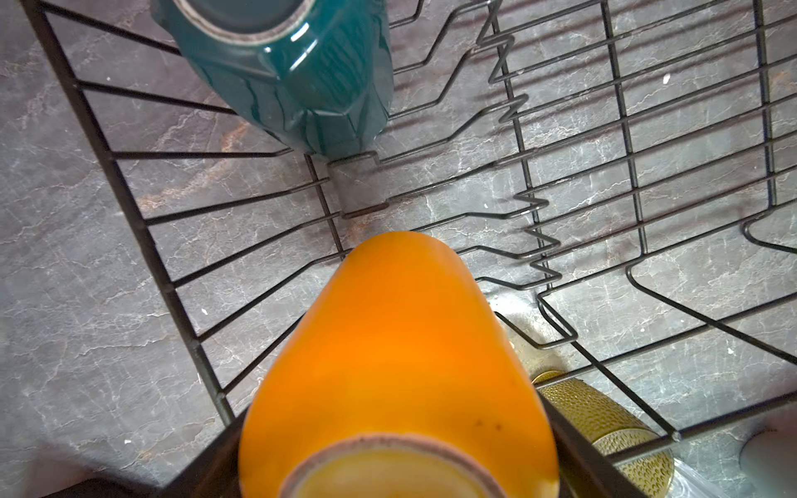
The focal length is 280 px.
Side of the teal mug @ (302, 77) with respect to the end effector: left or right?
left
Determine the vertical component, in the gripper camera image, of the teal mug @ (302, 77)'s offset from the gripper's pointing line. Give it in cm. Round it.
9 up
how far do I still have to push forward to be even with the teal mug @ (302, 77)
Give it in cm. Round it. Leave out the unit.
4
